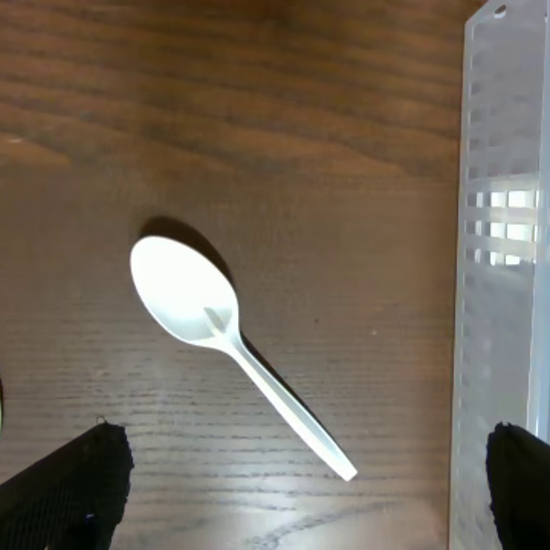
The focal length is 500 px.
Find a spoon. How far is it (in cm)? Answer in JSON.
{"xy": [185, 291], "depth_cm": 23.7}
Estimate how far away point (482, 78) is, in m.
0.236
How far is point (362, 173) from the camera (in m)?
0.254
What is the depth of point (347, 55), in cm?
24.5
